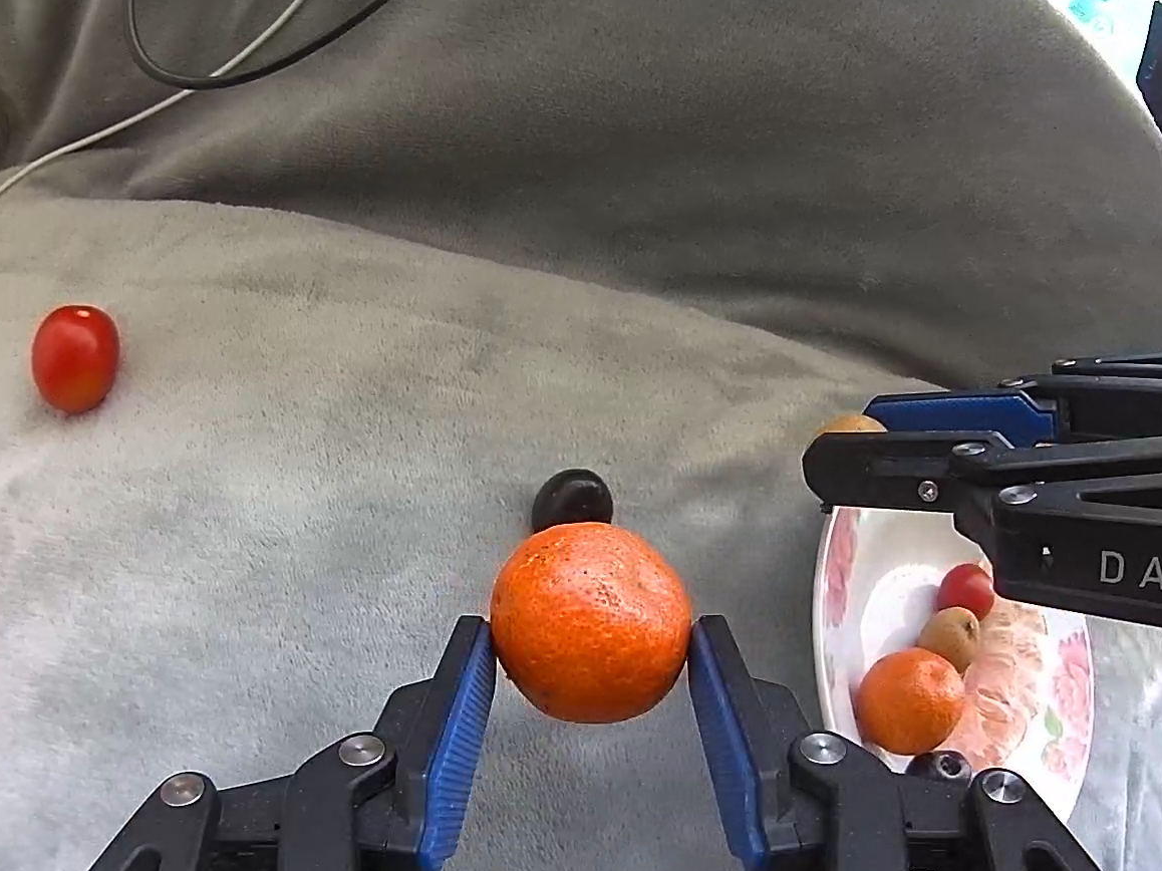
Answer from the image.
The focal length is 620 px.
Operator: Of the two ends of the x-interval covering the mandarin located at (590, 622) and the small tomato located at (966, 592), which, left or right, is set by the small tomato located at (966, 592)?
Robot: right
Operator: Suppose the mandarin located at (590, 622) and the dark plum were shifted, keeping their distances from the camera, so it looked straight through both. Which would be at the back, the mandarin located at (590, 622) or the dark plum?
Robot: the dark plum
Operator: Rebuilding this photo as paper cutout layers, should the dark plum be placed behind the mandarin located at (590, 622)?
Robot: yes
